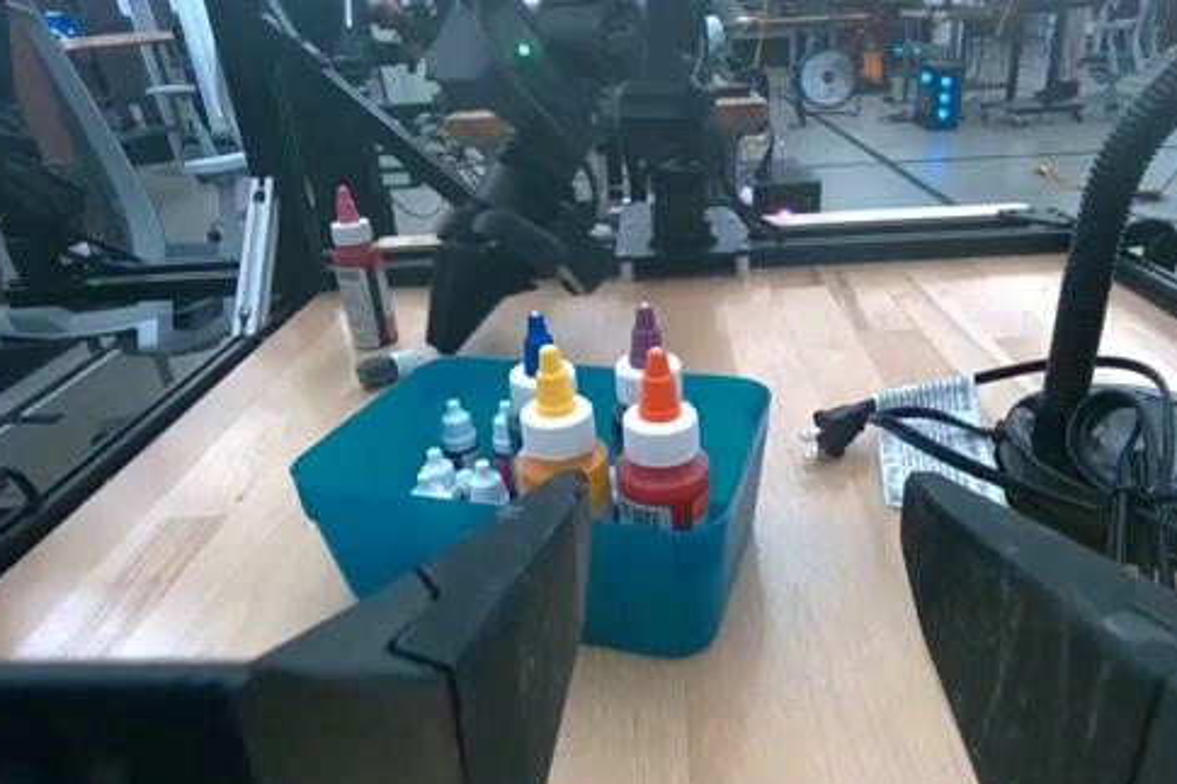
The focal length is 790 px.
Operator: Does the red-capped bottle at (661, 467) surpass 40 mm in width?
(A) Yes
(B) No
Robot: (B)
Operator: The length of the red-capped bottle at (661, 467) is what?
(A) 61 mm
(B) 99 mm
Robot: (A)
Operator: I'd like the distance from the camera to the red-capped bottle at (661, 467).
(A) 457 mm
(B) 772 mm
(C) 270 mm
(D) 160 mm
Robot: (C)
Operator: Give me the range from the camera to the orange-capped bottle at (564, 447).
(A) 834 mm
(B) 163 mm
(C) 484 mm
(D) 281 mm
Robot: (D)
